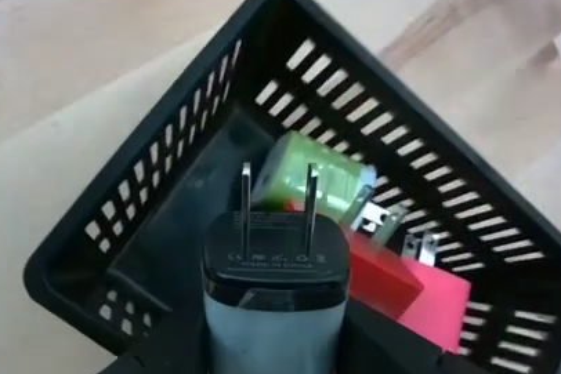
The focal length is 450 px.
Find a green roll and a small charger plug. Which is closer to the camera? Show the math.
Green roll: pixel (297, 152), depth ≈ 14.7 cm
Small charger plug: pixel (275, 265), depth ≈ 8.6 cm
Depths: 8.6 < 14.7
Answer: small charger plug
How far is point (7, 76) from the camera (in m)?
0.155
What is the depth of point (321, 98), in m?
0.142
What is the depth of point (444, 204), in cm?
15.8
